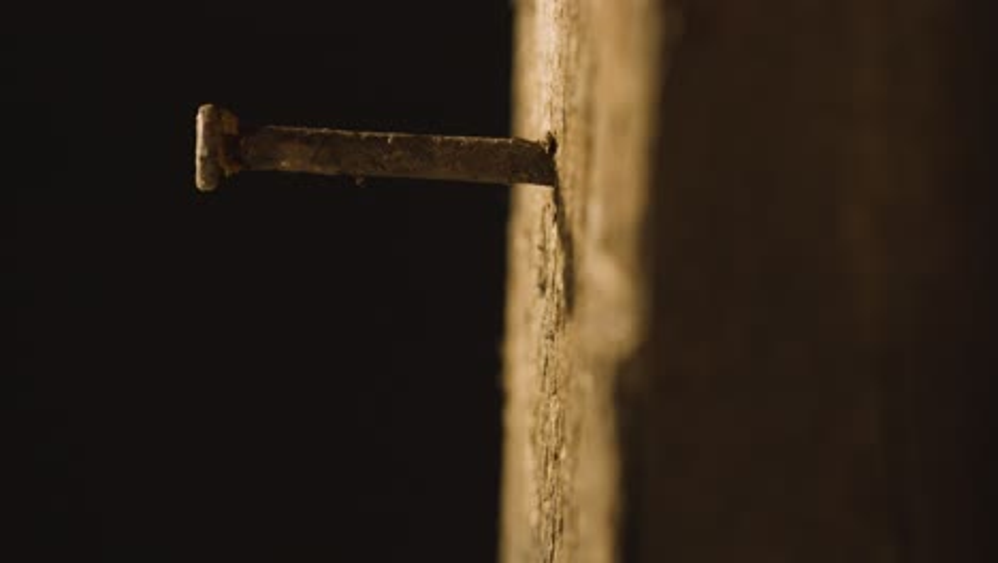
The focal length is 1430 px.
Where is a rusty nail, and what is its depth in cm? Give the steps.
Pixel: (363, 152)
Endpoints: (197, 143), (551, 165)
Span in pixels = sqrt((551 - 197)^2 + (165 - 143)^2) = 355 px
Real span ≈ 3.7 cm
Distance = focal length * real span / span in pixels = 1430 * 3.7 / 355 = 14.9 cm
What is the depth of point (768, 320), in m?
0.120
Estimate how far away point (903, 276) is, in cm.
12.1
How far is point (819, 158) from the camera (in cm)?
11.9
